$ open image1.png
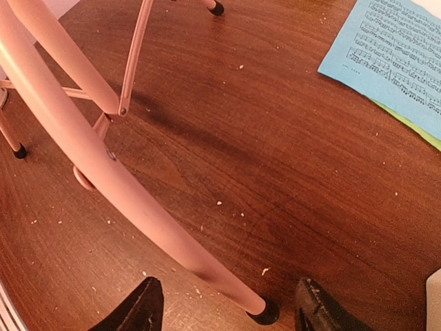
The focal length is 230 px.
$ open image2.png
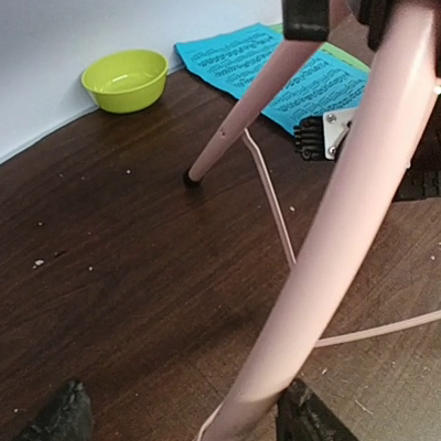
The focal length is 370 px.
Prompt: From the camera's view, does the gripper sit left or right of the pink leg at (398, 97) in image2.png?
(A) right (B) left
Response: (B)

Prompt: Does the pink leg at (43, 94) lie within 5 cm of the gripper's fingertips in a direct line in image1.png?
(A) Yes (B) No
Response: (B)

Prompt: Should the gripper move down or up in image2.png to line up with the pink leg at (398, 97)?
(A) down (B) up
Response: (B)

